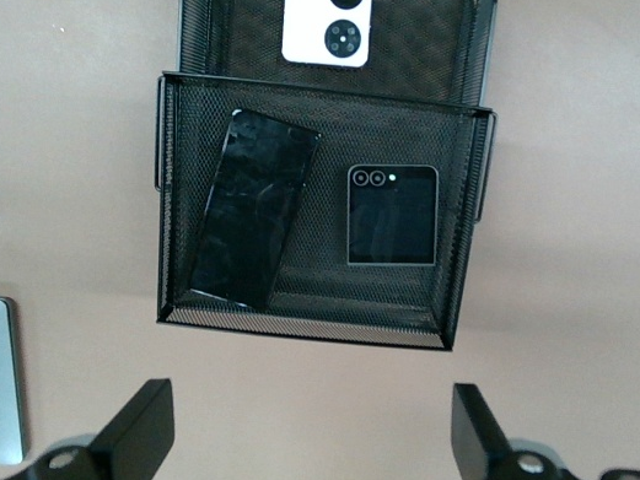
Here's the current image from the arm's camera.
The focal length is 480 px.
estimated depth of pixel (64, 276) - 55.5cm
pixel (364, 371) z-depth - 56.7cm
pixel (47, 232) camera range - 54.2cm
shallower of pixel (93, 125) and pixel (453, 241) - pixel (453, 241)
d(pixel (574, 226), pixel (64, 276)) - 57.7cm
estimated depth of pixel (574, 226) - 51.4cm
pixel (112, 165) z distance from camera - 52.1cm
